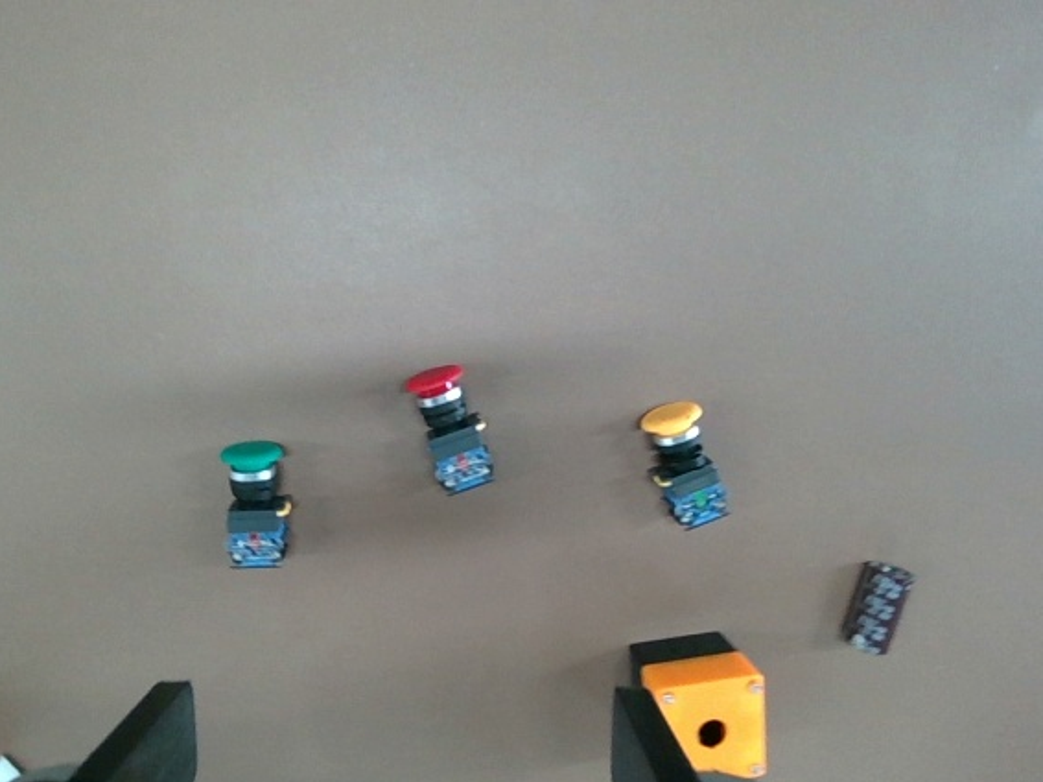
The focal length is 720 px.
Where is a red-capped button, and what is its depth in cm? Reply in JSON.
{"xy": [439, 379], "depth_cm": 44.6}
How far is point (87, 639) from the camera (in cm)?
49.4
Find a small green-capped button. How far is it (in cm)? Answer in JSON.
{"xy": [255, 456], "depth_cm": 45.0}
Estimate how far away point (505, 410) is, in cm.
47.9
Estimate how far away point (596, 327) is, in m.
0.471
